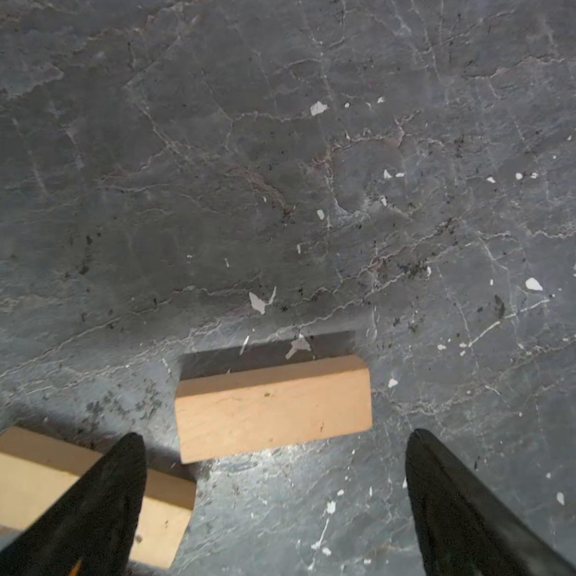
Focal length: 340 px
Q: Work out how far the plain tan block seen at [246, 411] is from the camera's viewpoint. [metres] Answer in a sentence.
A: In this image, the depth of the plain tan block seen at [246, 411] is roughly 0.127 metres.
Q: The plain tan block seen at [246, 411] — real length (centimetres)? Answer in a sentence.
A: The overall length of the plain tan block seen at [246, 411] works out to 7.5 centimetres.
